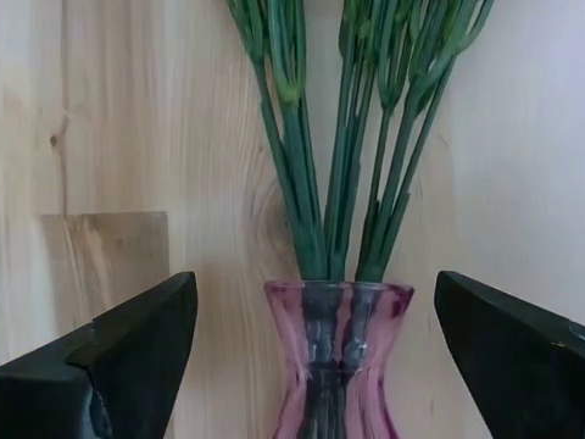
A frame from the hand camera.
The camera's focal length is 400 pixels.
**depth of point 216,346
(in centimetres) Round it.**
Point 216,346 appears at a camera distance of 12 centimetres.

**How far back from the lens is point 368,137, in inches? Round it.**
Measured from the camera, point 368,137 is 5 inches away.

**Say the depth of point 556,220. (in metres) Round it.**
Point 556,220 has a depth from the camera of 0.12 metres.

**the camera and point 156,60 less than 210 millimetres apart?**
Yes.

